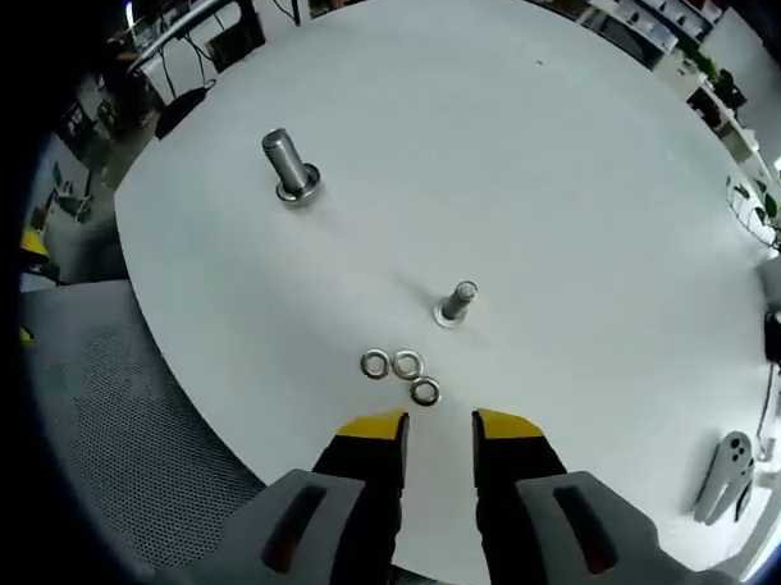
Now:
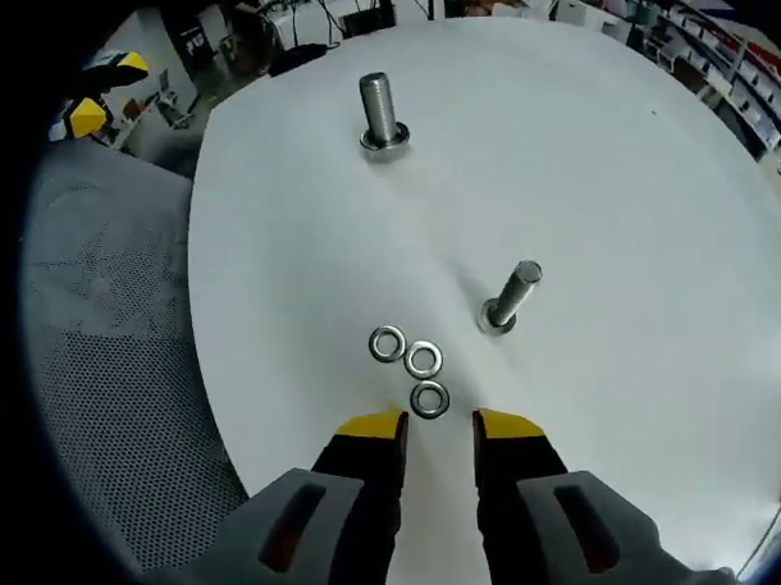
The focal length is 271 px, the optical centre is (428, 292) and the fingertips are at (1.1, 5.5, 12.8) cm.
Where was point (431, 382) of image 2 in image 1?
[423, 378]
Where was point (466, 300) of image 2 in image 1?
[421, 306]
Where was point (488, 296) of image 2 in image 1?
[438, 295]
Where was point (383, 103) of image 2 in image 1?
[289, 157]
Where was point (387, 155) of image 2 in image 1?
[306, 200]
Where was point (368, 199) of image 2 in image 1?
[302, 247]
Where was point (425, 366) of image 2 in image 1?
[412, 369]
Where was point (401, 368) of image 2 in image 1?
[393, 376]
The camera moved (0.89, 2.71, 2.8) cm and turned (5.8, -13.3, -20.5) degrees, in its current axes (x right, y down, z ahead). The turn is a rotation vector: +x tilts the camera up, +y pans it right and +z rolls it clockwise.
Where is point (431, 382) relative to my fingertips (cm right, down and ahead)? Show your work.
In image 1: (423, 378)
Lens distortion: small
Corrected for the turn = (423, 378) rotated by (-5.8, 13.3, 20.5) degrees = (450, 414)
Disparity in y = 414 - 382 = 32 px
Pixels from centre = 414 - 292 = 122 px
Depth = (focal length * move down - pixels from centre * move ahead) / disparity = (271 * 2.71 - 122 * 2.8) / 32 = (734.41 - 341.6) / 32 = 392.81 / 32 = 12.3 cm
Right of the camera ~ 0.2 cm
Down from the camera ~ 4.2 cm
Offset = (right, down, depth) - fingertips = (0.2, 4.2, 12.3) - (1.1, 5.5, 12.8) = (-0.9, -1.3, -0.5) cm
Between the fingers? maybe
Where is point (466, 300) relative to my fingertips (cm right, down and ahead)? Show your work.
In image 1: (421, 306)
Lens distortion: small
Corrected for the turn = (421, 306) rotated by (-5.8, 13.3, 20.5) degrees = (474, 342)
Disparity in y = 342 - 300 = 42 px
Pixels from centre = 342 - 292 = 50 px
Depth = (focal length * move down - pixels from centre * move ahead) / disparity = (271 * 2.71 - 50 * 2.8) / 42 = (734.41 - 140) / 42 = 594.41 / 42 = 14.2 cm
Right of the camera = (x - centre x) * depth / focal length = (466 - 428) * 14.2 / 271 = 2.0 cm
Down from the camera = (y - centre y) * depth / focal length = (300 - 292) * 14.2 / 271 = 0.4 cm
Offset = (right, down, depth) - fingertips = (2.0, 0.4, 14.2) - (1.1, 5.5, 12.8) = (0.9, -5.1, 1.4) cm
Between the fingers? no
